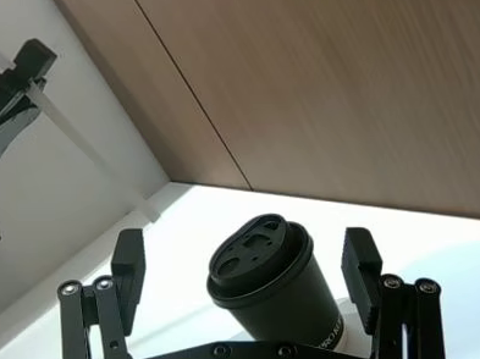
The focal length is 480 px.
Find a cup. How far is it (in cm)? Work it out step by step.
Position in the image: (279, 277)
Edge pixels: (225, 309), (322, 272)
Apparent size = sqrt((322 - 225)**2 + (309 - 272)**2) = 104 px
Physical size ~ 7.8 cm
Distance = focal length * physical size / apparent size = 480 * 7.8 / 104 = 36.0 cm
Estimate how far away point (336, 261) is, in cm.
49.0
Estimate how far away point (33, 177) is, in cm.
87.1
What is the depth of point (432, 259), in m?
0.414
